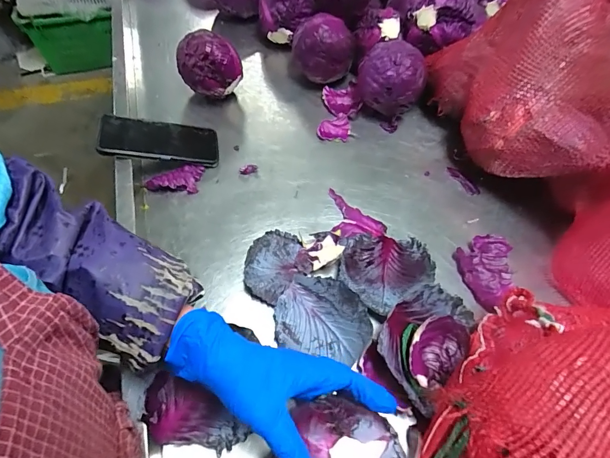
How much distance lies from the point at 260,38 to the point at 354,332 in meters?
0.652

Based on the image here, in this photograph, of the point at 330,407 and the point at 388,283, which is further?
the point at 388,283

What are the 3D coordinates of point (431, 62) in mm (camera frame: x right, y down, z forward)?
(213, -281, 613)

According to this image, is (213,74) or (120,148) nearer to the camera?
(120,148)

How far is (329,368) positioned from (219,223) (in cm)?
27.9

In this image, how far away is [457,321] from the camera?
0.427 metres

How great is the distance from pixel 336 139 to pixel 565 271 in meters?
0.382

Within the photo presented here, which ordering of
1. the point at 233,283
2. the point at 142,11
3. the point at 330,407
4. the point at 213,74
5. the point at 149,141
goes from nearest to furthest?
the point at 330,407, the point at 233,283, the point at 149,141, the point at 213,74, the point at 142,11

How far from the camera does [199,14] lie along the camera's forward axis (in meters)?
0.822

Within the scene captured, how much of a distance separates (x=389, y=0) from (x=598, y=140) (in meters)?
0.497

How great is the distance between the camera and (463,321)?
0.430 meters

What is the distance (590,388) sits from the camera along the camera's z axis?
262 mm

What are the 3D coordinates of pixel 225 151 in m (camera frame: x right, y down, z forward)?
(-0.128, -0.125, 0.587)

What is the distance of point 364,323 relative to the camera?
39.8 centimetres

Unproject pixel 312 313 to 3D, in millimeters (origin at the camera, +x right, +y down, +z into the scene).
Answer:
(9, 104, 446)

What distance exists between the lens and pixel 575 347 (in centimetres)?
28.3

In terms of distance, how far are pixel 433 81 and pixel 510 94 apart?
143mm

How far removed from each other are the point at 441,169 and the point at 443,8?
0.863ft

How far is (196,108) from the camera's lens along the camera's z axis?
640 mm

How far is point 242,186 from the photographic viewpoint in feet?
1.811

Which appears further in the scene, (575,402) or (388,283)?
(388,283)

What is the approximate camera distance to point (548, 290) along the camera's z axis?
0.482m

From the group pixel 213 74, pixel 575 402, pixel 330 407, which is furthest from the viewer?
pixel 213 74
